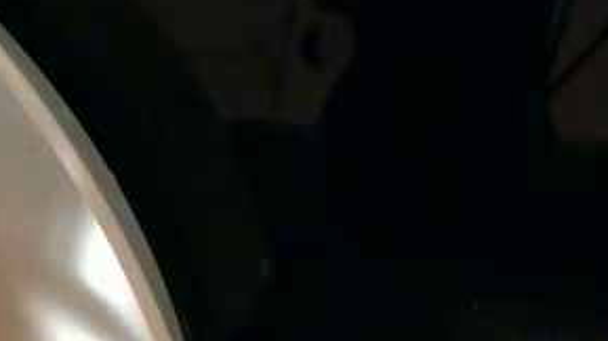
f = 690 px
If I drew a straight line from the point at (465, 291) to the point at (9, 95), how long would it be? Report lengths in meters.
Roughly 0.067 m in a straight line.
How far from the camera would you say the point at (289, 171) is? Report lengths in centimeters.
Close to 8.9 cm.
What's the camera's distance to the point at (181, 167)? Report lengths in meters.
0.091 m or so.
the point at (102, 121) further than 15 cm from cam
No
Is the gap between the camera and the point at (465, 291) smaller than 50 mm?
No
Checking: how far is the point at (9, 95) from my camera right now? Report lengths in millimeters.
I'd estimate 93 mm.
